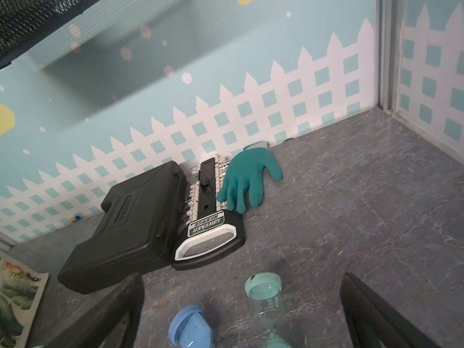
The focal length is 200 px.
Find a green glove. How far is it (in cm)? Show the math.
Position in the image: (242, 178)
Edges: (227, 204), (271, 152)
Size in the image = √((271 − 227)² + (204 − 152)²) = 68 px
Real size ≈ 14.2 cm
Depth = focal length × real size / size in the image = 200 × 14.2 / 68 = 41.8 cm
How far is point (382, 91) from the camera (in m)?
0.44
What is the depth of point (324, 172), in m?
0.36
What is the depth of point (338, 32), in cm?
39.3
